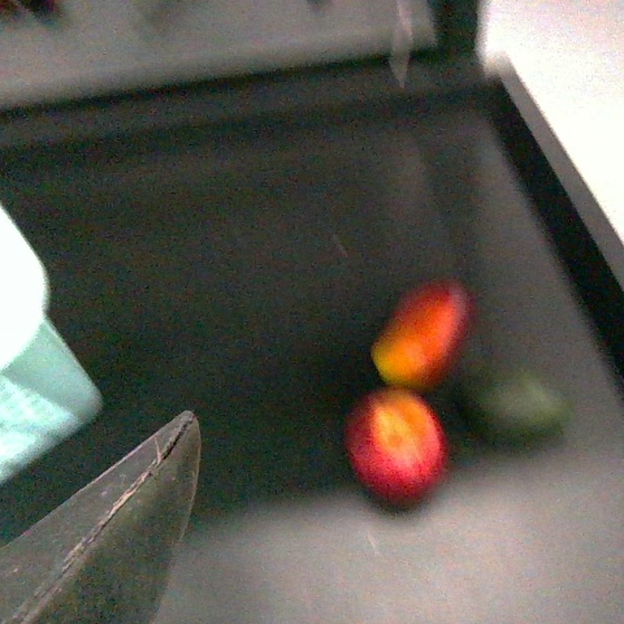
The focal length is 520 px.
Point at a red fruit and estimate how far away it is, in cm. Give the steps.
Pixel: (397, 442)
Edges: (361, 480), (431, 409)
Size in pixels = √((431 − 361)² + (480 − 409)²) = 100 px
Physical size ≈ 7.7 cm
Depth = focal length × physical size / size in pixels = 520 × 7.7 / 100 = 40.0 cm
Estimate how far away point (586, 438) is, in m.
0.452
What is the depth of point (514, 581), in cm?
39.0
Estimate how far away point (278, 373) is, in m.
0.505
